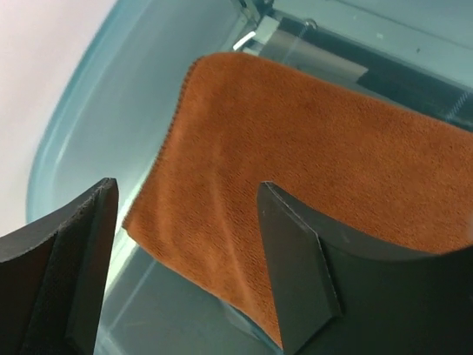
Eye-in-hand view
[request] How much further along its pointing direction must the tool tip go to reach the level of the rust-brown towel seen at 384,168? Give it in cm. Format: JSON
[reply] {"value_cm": 2.5}
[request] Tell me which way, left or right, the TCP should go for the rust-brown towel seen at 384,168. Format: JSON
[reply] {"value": "right"}
